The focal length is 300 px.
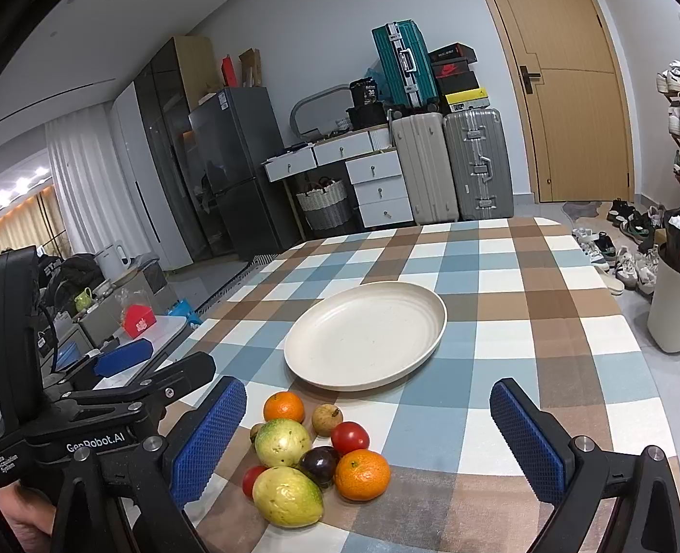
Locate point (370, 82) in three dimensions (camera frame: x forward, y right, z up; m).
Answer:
(1.594, 0.159, 1.238)

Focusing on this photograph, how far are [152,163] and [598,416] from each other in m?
3.53

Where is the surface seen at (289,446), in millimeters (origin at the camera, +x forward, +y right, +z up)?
(201, -42, -130)

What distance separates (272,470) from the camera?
0.18 metres

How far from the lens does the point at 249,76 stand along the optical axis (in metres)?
2.13

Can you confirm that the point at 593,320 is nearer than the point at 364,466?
No

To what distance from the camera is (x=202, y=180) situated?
244.4cm

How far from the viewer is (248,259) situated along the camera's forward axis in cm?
255.1

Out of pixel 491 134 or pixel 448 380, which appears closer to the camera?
pixel 448 380

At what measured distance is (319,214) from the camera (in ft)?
6.86

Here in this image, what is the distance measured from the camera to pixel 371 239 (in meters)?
0.70

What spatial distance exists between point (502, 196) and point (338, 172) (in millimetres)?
1233

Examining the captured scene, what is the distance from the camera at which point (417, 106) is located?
1.55 metres

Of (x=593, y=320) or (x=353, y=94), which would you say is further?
(x=353, y=94)

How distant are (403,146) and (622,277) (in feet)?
4.59

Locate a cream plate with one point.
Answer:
(365, 334)

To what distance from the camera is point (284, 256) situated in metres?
0.78

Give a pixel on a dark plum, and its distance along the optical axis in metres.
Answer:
(319, 462), 0.182 metres

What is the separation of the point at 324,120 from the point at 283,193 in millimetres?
683

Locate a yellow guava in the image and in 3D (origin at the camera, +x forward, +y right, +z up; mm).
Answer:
[288, 496], at (157, -39, -145)

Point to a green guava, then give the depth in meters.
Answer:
(283, 441), 0.202 meters
